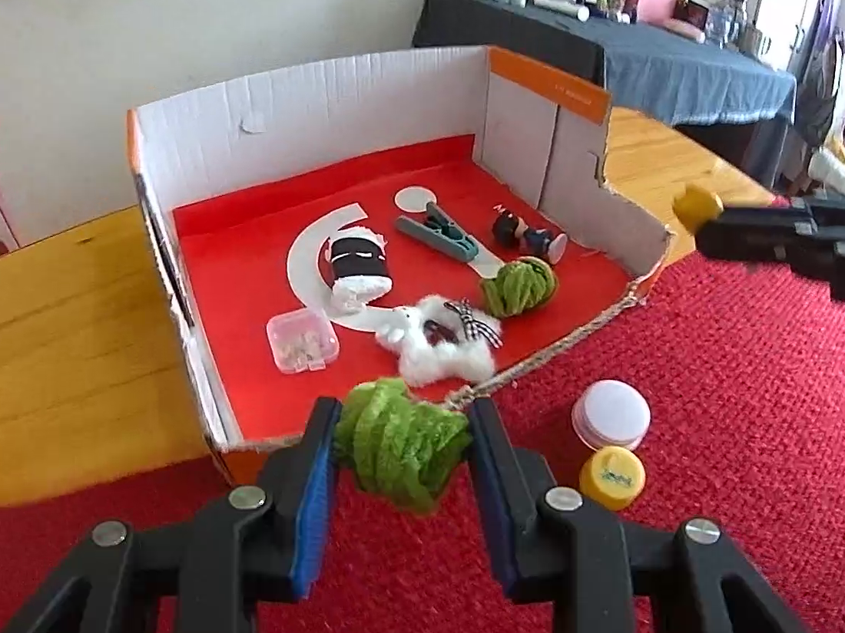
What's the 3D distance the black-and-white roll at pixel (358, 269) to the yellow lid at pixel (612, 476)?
17.5 cm
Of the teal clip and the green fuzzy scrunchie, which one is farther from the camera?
the teal clip
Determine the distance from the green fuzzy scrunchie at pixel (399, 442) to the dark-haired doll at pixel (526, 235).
23.6 cm
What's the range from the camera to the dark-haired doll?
30.8 cm
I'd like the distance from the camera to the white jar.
21.4 cm
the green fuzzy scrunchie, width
3.0 cm
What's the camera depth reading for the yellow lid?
18.8 cm
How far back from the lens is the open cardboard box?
31.6 cm
